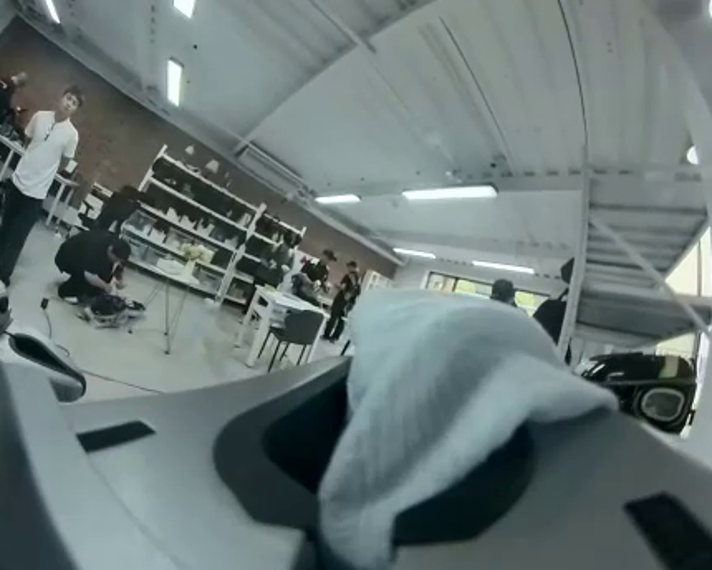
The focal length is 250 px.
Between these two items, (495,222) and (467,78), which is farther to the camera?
(495,222)

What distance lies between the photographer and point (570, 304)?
62.9cm

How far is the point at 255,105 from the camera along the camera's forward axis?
2.827 metres

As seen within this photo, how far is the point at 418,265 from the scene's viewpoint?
5077 millimetres

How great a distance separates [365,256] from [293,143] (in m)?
2.343

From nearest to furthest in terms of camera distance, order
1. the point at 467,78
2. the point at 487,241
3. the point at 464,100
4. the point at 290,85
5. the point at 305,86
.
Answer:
the point at 467,78
the point at 464,100
the point at 305,86
the point at 290,85
the point at 487,241

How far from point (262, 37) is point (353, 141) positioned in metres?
1.653

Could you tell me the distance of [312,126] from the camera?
292.5 cm

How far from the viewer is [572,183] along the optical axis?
1.787 m

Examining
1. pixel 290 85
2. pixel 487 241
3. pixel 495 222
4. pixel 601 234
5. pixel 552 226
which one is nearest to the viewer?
pixel 601 234

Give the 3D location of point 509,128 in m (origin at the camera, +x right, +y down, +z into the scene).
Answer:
(1.349, -1.350, 1.676)

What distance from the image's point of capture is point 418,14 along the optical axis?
35.11 inches

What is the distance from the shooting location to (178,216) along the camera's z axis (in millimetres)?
3834

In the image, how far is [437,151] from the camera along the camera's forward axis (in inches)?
96.47

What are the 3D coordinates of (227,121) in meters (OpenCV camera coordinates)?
(-2.313, -2.681, 3.551)

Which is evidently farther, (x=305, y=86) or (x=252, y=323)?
(x=252, y=323)

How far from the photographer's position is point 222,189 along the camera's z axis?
409.9cm

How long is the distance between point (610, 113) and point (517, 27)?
99.2 cm

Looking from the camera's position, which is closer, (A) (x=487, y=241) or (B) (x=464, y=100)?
(B) (x=464, y=100)

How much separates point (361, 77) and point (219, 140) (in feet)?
11.622

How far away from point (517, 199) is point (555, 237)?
1.181 meters

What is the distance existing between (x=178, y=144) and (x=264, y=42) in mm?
3084

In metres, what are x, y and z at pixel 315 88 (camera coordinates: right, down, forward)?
(-0.426, -1.761, 1.855)
